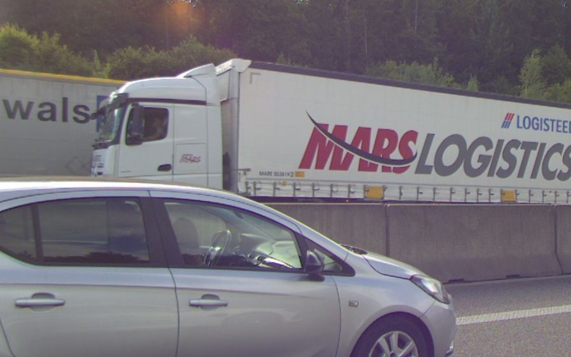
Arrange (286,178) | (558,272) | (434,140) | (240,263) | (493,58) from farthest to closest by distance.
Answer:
(493,58) → (434,140) → (286,178) → (558,272) → (240,263)

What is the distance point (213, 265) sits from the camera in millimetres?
3746

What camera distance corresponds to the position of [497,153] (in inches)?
728

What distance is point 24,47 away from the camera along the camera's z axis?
125 feet

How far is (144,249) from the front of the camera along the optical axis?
11.8 feet

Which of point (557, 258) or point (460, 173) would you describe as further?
point (460, 173)

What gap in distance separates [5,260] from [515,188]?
17561mm

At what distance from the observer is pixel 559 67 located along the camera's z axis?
213 feet

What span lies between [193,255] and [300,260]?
0.67 m

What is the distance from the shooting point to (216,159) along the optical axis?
1480cm

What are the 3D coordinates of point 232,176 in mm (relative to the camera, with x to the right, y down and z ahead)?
(-1226, -55, 14959)

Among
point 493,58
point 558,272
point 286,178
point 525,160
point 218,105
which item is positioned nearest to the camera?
point 558,272

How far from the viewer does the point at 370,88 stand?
16493 mm

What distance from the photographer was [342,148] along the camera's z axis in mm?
16138

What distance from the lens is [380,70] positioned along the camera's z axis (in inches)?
1728

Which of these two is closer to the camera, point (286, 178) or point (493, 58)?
point (286, 178)

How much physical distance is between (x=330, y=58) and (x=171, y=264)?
6586 centimetres

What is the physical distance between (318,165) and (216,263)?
1213 centimetres

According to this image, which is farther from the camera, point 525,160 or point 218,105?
point 525,160

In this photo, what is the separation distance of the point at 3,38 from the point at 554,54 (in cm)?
5646

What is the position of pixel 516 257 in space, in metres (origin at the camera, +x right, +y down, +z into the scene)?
(3.87, 1.26, 10.08)

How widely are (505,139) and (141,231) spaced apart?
16877 millimetres

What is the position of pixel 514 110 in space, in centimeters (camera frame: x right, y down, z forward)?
(709, -201, 1871)
